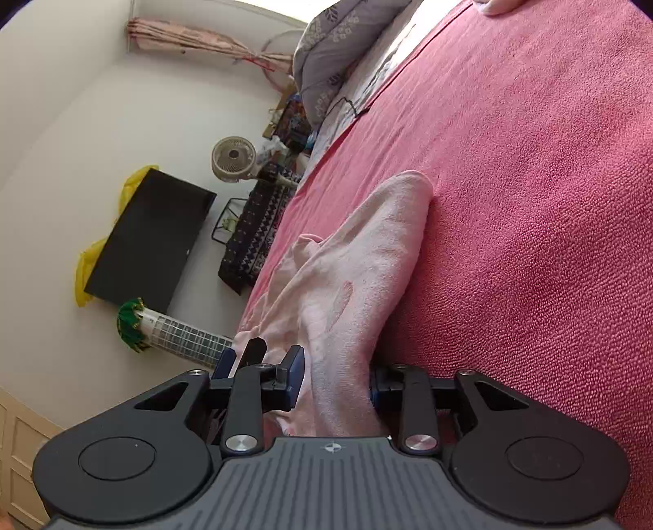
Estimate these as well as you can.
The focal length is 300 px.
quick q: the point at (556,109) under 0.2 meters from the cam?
Yes.

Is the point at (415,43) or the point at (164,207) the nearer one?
The point at (415,43).

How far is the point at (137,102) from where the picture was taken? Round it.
1.8 meters.

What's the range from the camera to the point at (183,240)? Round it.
1.6 meters.

